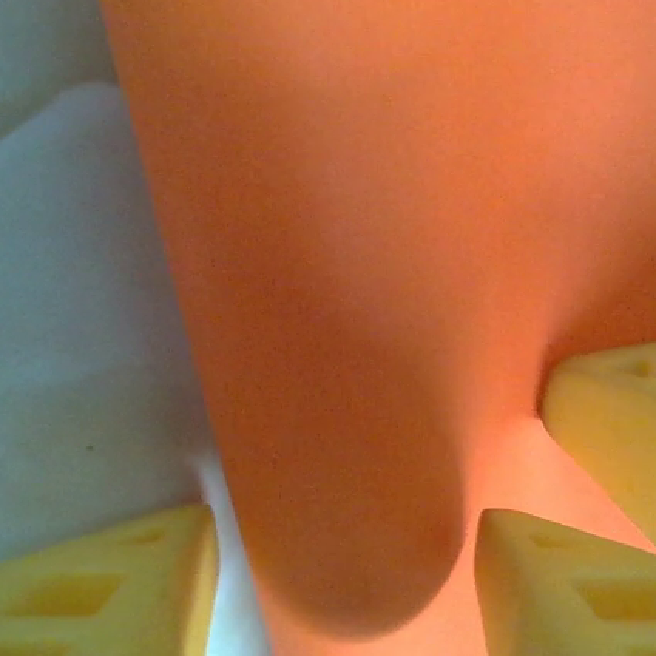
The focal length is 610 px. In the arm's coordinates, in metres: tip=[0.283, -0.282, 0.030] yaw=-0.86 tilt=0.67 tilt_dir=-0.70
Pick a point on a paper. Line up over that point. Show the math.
Paper: pixel (383, 249)
Going straight down, the gripper lands at: (331, 523)
Offset right in the image ~ 0.008 m
Offset up in the image ~ 0.045 m
Image right, in the arm's axes = (cos(yaw), sin(yaw)) = (cos(-0.86), sin(-0.86)) = (0.652, -0.758)
Image up, in the arm's axes = (-sin(yaw), cos(yaw)) = (0.758, 0.652)
Move = offset right * image right + offset up * image up = 0.008 * (0.652, -0.758) + 0.045 * (0.758, 0.652) = (0.039, 0.023) m
Goal = tip + move = (0.283, -0.282) + (0.039, 0.023) = (0.322, -0.259) m
Length of the move = sqrt(0.039**2 + 0.023**2) = 0.045 m
Lined up before moving (within 0.02 m)? 0.045 >= 0.02, so no
